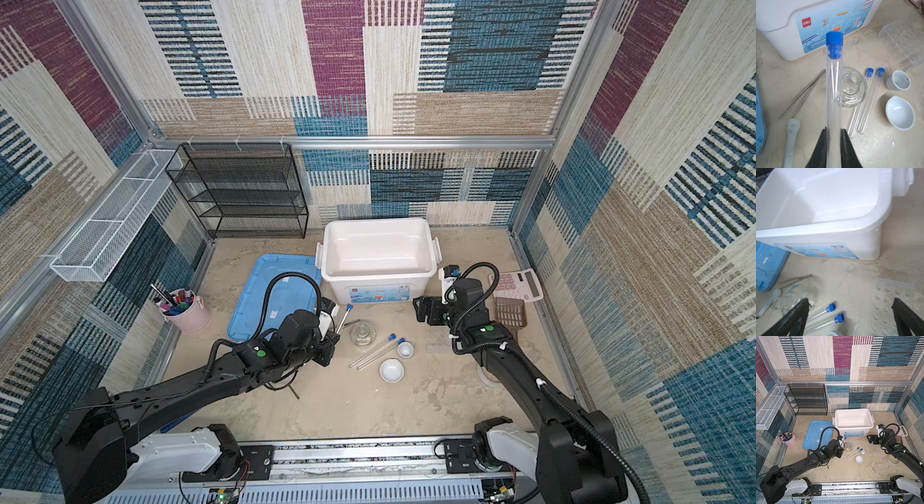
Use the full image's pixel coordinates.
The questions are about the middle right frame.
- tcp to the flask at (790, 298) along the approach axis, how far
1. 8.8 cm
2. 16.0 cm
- 1
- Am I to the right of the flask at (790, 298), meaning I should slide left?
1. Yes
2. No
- 1
